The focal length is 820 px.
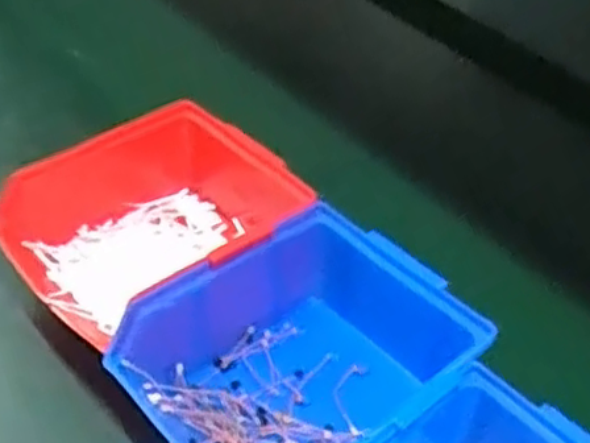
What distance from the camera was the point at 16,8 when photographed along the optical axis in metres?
0.720

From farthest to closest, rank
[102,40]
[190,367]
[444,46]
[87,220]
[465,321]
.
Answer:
[444,46] → [102,40] → [87,220] → [190,367] → [465,321]

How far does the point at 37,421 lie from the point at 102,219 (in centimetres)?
13.3

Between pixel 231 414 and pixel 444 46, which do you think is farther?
pixel 444 46

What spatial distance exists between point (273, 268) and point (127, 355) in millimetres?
84

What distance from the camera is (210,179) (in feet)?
1.718

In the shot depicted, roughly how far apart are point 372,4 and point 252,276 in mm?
516

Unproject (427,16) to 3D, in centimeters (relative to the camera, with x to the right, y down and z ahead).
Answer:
(13.4, -20.7, 82.6)

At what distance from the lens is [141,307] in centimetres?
37.5

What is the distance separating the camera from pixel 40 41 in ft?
2.177

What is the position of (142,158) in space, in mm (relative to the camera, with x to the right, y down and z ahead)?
(-89, -37, 485)

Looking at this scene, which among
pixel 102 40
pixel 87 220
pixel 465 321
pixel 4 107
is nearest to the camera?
pixel 465 321

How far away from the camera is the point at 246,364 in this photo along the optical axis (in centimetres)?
42.2

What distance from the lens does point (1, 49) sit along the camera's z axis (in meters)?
0.657

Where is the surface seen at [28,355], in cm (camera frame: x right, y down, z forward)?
(-13.6, 6.8, 42.7)

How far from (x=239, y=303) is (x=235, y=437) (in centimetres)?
6.7

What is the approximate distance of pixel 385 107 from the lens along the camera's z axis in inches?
34.85

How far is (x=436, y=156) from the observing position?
849 millimetres

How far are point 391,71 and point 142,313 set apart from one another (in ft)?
1.841

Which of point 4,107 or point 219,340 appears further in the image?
point 4,107

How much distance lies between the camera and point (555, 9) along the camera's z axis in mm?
1329

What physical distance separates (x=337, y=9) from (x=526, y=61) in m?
0.204
